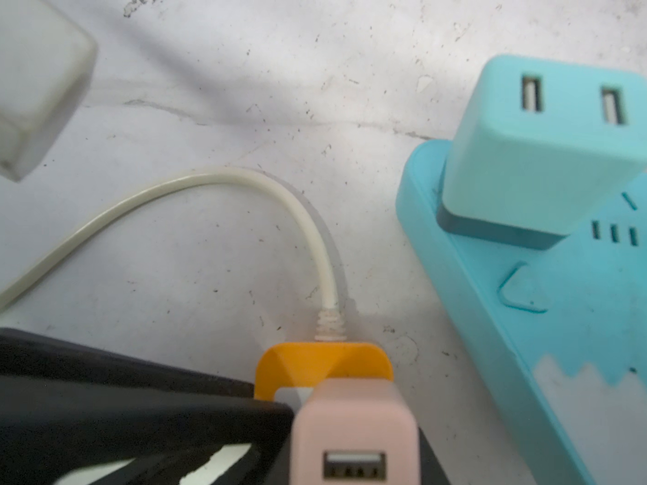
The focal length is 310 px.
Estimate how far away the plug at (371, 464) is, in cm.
6.2
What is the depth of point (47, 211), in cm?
15.9
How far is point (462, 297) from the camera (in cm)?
11.1
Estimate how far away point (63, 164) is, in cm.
16.5
